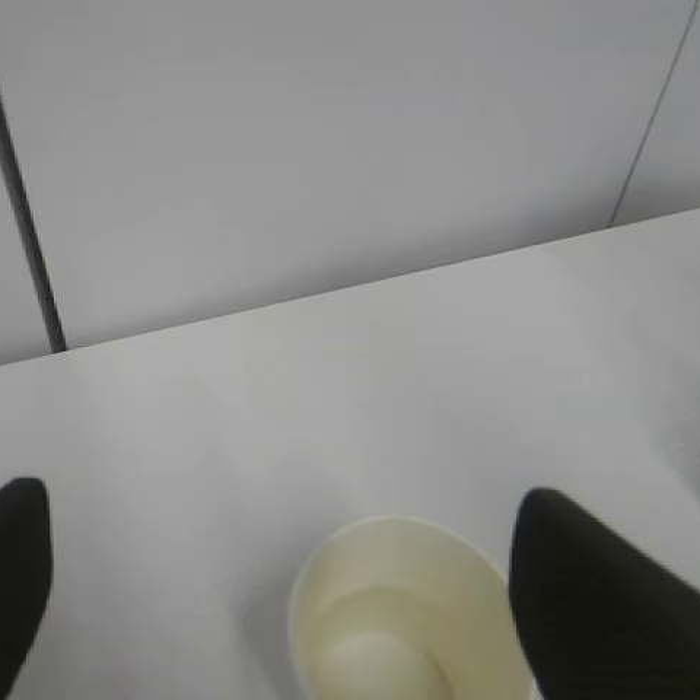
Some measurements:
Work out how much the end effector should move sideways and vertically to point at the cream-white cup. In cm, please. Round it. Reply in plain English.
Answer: Approximately 4 cm to the right and 12 cm down.
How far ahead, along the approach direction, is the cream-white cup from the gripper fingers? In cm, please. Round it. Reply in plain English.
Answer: 11 cm along the approach axis.
